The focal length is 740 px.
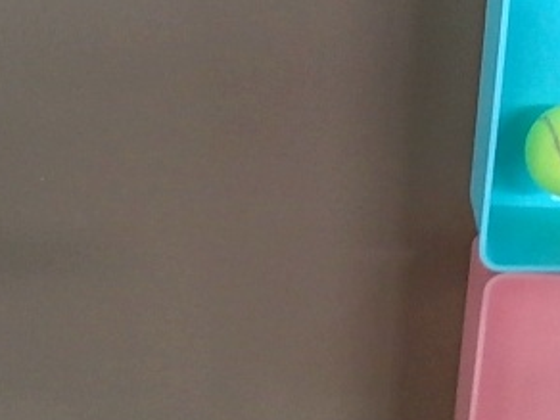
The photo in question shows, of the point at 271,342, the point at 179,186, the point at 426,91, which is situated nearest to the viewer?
the point at 426,91

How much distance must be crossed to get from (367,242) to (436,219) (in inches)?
2.19

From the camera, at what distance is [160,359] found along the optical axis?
2.014ft

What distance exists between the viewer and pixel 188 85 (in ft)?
1.765

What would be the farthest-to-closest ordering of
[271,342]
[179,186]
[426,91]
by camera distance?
[271,342] > [179,186] > [426,91]

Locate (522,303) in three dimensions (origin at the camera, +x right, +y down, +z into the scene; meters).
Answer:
(0.192, 0.075, 0.568)

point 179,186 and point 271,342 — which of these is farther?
point 271,342

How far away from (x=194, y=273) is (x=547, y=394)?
0.997 feet

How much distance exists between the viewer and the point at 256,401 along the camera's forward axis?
620 mm

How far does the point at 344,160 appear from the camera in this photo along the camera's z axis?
1.791 ft

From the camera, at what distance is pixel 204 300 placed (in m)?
0.593

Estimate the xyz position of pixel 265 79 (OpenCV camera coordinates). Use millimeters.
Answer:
(-9, -93, 532)

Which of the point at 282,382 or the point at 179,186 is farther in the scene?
the point at 282,382

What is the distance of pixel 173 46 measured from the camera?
53.0 centimetres

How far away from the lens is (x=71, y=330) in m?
0.611

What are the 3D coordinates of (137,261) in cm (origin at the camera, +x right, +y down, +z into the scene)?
(-10.7, 3.9, 58.7)

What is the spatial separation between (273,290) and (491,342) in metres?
0.180

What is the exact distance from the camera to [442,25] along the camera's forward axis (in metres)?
0.508

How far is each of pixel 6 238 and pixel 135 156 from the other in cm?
12.0

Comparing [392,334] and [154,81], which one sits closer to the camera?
[154,81]

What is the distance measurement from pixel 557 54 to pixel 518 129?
0.060 m

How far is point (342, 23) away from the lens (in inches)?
20.22

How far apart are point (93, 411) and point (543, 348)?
37.2cm
